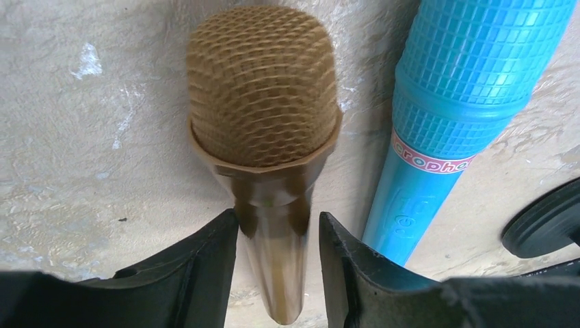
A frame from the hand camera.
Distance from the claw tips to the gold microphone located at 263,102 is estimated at 88 mm.
